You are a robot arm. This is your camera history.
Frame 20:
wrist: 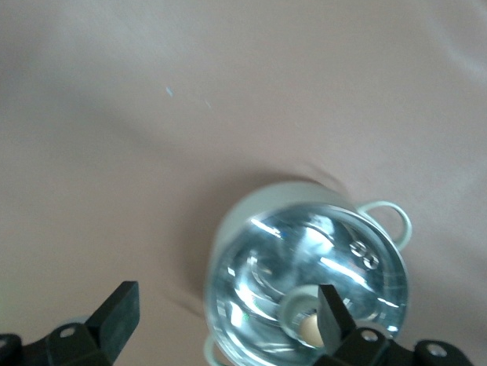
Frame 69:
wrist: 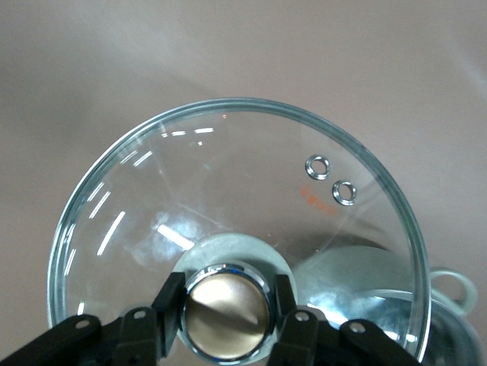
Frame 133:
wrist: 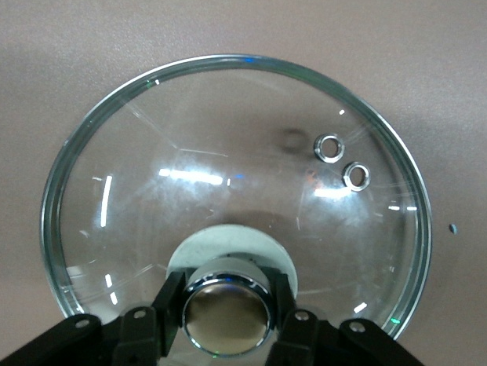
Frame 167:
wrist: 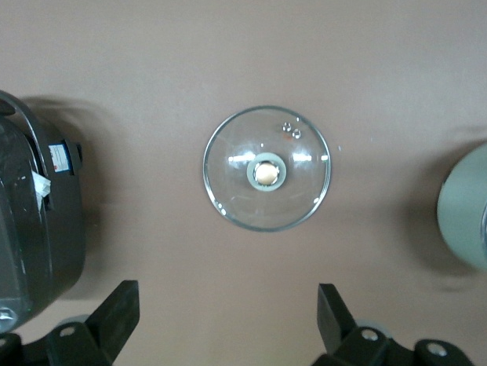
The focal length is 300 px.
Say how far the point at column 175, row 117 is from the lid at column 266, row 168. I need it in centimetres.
20.0 cm
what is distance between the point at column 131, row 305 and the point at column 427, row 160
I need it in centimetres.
58.6 cm
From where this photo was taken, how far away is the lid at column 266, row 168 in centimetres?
52.6 cm
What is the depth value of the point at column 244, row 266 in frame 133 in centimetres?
14.5 cm
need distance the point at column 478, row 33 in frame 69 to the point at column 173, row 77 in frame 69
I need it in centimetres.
40.8 cm
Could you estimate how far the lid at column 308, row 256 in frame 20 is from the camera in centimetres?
43.3 cm
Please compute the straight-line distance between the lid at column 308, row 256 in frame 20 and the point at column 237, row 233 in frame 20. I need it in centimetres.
14.5 cm
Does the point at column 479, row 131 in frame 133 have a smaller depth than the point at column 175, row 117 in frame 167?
yes
